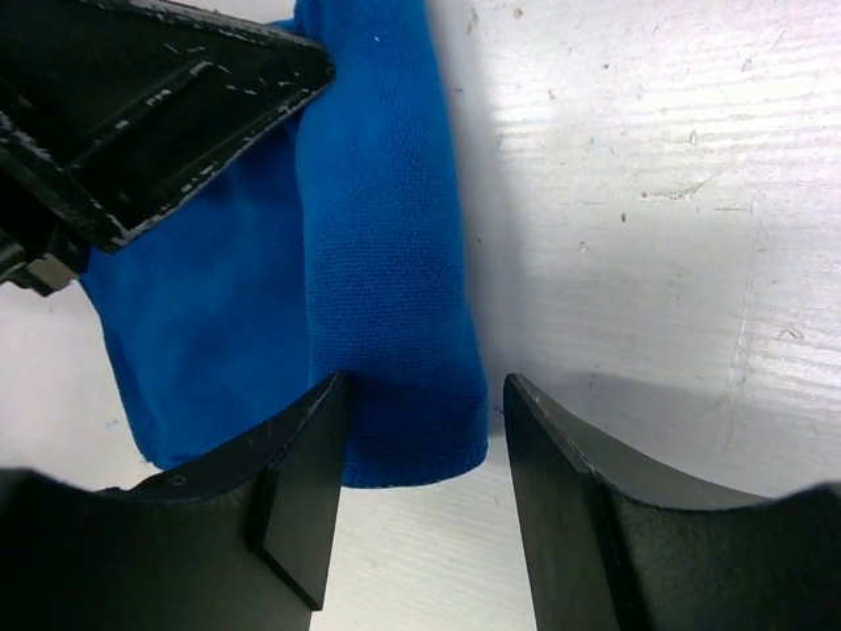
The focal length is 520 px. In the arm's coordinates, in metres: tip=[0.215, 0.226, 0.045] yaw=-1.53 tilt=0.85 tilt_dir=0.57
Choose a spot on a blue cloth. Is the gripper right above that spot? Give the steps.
Blue cloth: at (310, 266)
Where the gripper would land: (426, 385)
Offset right in the picture ≈ -0.037 m
Offset up in the picture ≈ 0.034 m
Picture right, in the arm's axes = (cos(yaw), sin(yaw)) = (cos(-1.53), sin(-1.53)) = (0.041, -0.999)
Picture up, in the arm's axes = (-sin(yaw), cos(yaw)) = (0.999, 0.041)
Move = offset right × picture right + offset up × picture up = -0.037 × (0.041, -0.999) + 0.034 × (0.999, 0.041) = (0.032, 0.038) m
Goal = tip + move = (0.215, 0.226) + (0.032, 0.038) = (0.247, 0.264) m
Length of the move = √(0.032² + 0.038²) = 0.050 m
Lined up (within 0.02 m)? 0.050 ≥ 0.02, so no
